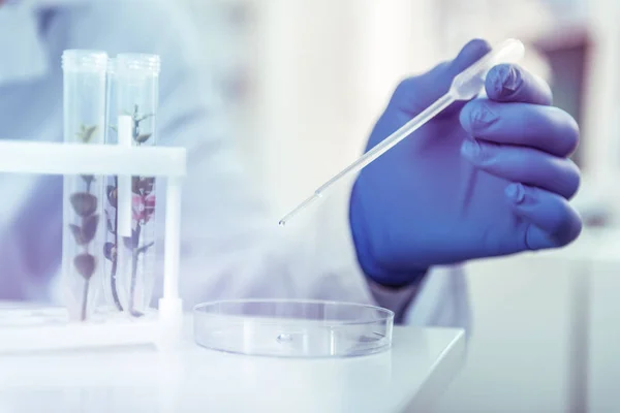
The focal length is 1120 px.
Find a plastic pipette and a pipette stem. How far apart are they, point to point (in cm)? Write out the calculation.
Plastic pipette: at (456, 93), depth: about 52.5 cm
Pipette stem: at (378, 150), depth: about 50.7 cm
Gap across the image: about 4.7 cm
Depth gap = 52.5 - 50.7 = 1.8 cm
Distance = sqrt(gap across the image^2 + depth gap^2) = sqrt(4.7^2 + 1.8^2) = 5.0 cm
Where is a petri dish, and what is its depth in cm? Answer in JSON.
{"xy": [292, 328], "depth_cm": 48.8}
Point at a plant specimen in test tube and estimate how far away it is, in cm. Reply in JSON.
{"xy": [137, 217], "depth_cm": 48.1}
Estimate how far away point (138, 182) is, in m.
0.48
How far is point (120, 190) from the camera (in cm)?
47.7
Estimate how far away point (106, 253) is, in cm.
47.9
